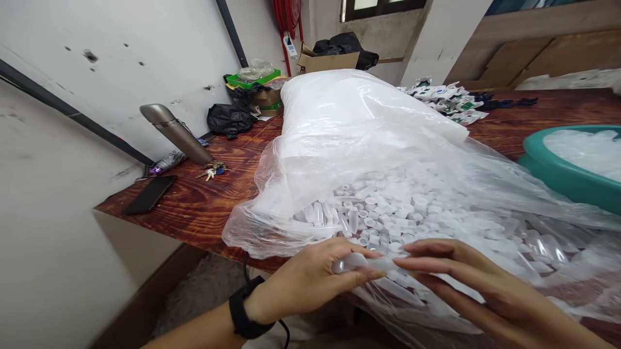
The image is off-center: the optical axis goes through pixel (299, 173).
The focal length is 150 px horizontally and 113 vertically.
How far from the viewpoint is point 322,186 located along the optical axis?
292mm

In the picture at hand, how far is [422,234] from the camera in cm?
26.9

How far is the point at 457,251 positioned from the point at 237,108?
0.859 meters

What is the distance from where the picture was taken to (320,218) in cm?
31.0

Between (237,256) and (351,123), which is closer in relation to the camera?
(237,256)

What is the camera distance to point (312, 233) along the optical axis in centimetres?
27.4

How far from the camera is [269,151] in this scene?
0.364 metres

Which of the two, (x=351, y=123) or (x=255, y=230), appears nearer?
(x=255, y=230)

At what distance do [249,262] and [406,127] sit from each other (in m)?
0.454

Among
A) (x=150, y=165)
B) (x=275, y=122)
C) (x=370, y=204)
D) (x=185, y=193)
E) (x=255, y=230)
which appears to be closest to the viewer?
(x=255, y=230)

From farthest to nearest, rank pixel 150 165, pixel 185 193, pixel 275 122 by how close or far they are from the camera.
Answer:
1. pixel 275 122
2. pixel 150 165
3. pixel 185 193

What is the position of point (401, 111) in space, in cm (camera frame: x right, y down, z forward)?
(24.3, -19.6, 36.3)

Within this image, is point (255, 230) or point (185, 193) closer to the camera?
point (255, 230)

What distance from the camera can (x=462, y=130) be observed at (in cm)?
32.1

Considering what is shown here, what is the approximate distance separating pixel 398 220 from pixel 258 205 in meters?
0.267

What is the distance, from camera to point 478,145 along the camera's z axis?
0.338 m

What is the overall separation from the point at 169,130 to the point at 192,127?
9.55 inches

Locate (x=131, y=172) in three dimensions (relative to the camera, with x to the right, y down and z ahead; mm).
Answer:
(-576, -5, 526)

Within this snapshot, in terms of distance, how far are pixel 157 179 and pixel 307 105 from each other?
596 mm

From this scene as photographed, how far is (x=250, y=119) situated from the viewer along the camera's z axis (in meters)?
0.760

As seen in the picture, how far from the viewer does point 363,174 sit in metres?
0.370

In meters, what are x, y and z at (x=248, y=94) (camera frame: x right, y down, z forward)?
(-0.234, -0.491, 0.714)

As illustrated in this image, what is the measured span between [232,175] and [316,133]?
0.316 meters
